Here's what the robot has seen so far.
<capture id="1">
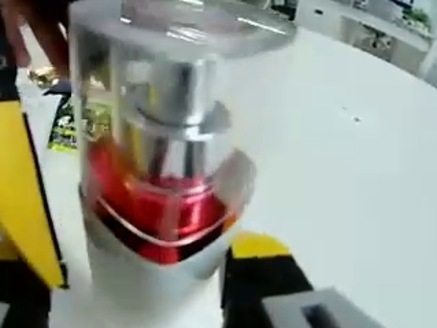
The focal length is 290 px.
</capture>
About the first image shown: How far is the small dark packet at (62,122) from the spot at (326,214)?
282 millimeters
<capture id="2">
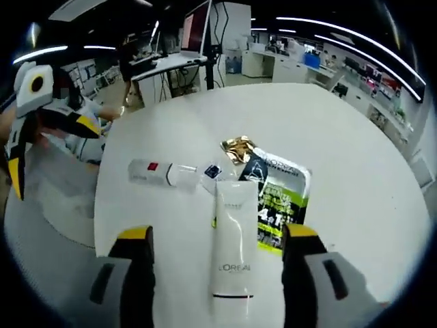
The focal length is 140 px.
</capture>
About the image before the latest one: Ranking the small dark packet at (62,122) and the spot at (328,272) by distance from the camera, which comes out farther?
The small dark packet at (62,122)
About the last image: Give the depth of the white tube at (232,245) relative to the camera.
134 millimeters
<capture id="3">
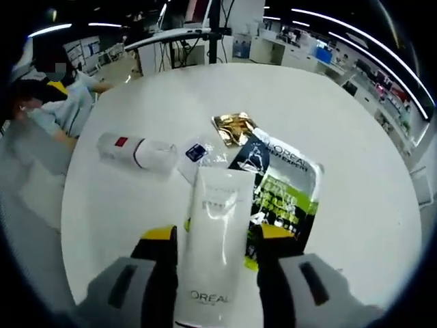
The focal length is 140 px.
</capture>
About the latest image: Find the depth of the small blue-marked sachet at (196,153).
174 millimeters
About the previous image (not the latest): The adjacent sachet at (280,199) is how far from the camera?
191 millimeters
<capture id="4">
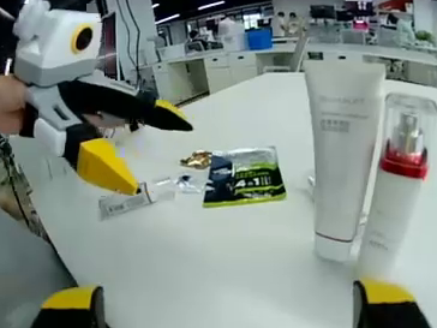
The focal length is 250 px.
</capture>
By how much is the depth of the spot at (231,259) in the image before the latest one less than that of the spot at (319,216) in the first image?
143 millimeters
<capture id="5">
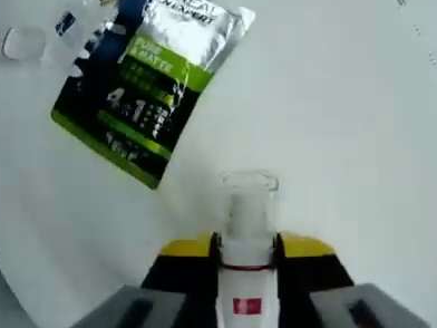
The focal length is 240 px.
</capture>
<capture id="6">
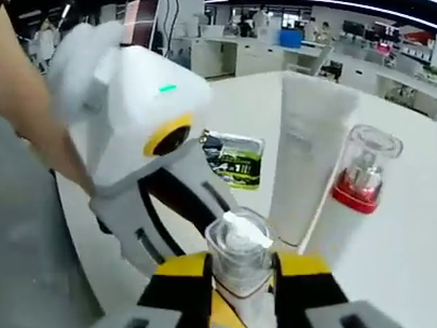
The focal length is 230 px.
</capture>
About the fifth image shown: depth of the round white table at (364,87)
173 millimeters
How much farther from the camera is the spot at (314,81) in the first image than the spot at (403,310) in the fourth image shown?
442 millimeters
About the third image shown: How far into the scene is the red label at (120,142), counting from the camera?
145 millimeters
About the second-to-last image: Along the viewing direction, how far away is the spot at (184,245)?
99 millimeters
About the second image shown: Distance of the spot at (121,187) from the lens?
214 millimeters
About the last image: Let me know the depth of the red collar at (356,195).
131 millimeters
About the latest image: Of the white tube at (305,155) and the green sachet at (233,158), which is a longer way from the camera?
The green sachet
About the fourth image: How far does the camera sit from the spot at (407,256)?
197 millimeters
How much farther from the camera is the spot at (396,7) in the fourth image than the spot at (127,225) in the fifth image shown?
3514 millimeters
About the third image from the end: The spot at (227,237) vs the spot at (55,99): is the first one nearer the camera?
No
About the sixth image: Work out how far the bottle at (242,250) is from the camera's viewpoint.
94 millimeters
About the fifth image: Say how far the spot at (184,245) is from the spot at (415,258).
273 millimeters
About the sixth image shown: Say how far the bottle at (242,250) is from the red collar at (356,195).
91 millimeters
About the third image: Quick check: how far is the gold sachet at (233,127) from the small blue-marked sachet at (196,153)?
69 millimeters
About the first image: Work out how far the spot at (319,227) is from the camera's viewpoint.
240 millimeters
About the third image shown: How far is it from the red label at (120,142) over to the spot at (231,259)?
175 millimeters
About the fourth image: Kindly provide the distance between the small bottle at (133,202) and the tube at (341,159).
304 millimeters
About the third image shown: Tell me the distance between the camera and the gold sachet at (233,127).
202 millimeters
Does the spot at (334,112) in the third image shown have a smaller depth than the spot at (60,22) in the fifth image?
No
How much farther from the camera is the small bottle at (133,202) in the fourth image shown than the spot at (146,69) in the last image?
282 millimeters
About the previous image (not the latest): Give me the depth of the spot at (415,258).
190 millimeters
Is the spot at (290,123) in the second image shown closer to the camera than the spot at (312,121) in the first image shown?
Yes
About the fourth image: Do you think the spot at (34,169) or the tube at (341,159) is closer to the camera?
The tube at (341,159)
